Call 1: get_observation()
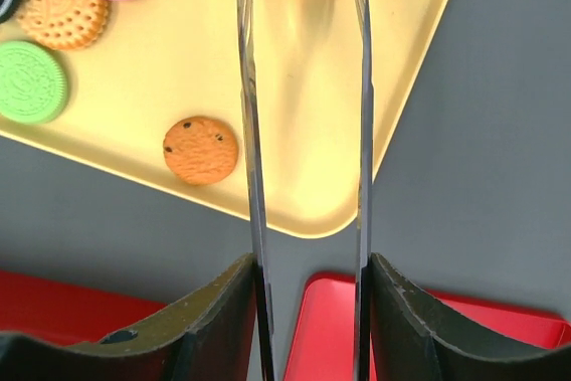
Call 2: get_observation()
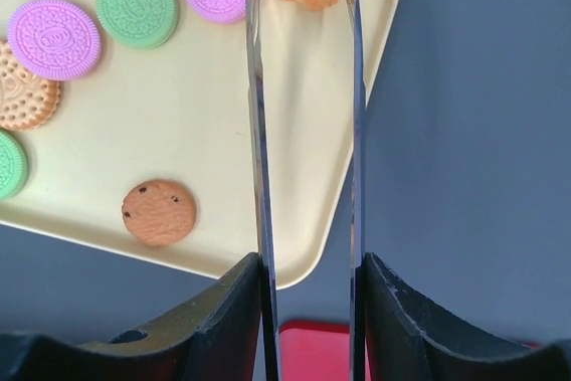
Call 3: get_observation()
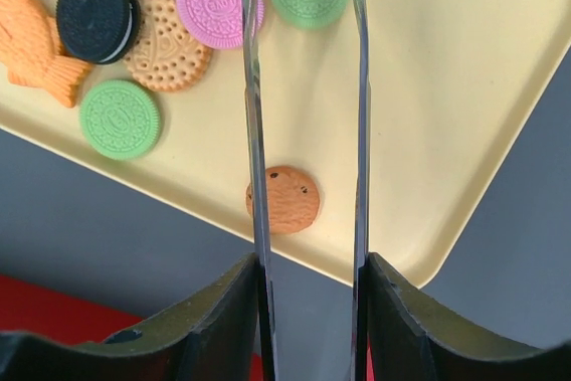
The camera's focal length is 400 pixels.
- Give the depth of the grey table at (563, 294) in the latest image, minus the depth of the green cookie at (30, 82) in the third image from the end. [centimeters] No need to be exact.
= 5
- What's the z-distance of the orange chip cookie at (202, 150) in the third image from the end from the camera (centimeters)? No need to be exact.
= 23
